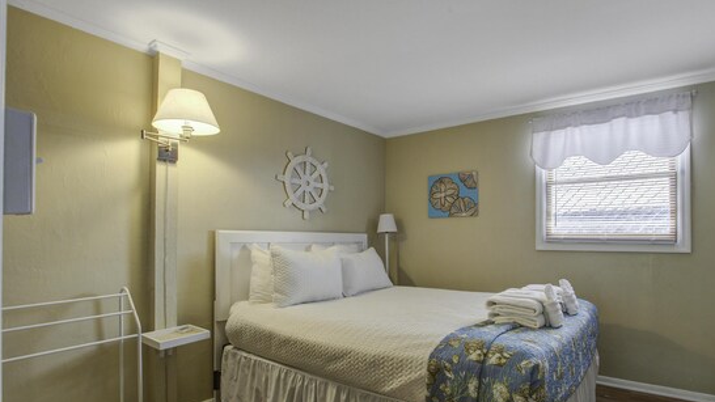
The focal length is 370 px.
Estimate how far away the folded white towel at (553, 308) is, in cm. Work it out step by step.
Edges: (546, 284), (557, 327)
Physical size ~ 24.2 cm
Apparent size = sqrt((557 - 546)**2 + (327 - 284)**2) = 44 px
Depth = focal length * physical size / apparent size = 370 * 24.2 / 44 = 203.5 cm
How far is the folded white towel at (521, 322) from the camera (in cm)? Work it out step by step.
Edges: (490, 321), (546, 322)
Physical size ~ 29.7 cm
Apparent size = sqrt((546 - 490)**2 + (322 - 321)**2) = 56 px
Depth = focal length * physical size / apparent size = 370 * 29.7 / 56 = 196.2 cm
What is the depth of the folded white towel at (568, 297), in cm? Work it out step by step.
Edges: (562, 278), (575, 315)
Physical size ~ 24.6 cm
Apparent size = sqrt((575 - 562)**2 + (315 - 278)**2) = 39 px
Depth = focal length * physical size / apparent size = 370 * 24.6 / 39 = 233.4 cm
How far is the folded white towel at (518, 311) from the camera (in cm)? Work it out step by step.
Edges: (487, 309), (543, 311)
Physical size ~ 30.9 cm
Apparent size = sqrt((543 - 487)**2 + (311 - 309)**2) = 56 px
Depth = focal length * physical size / apparent size = 370 * 30.9 / 56 = 204.2 cm
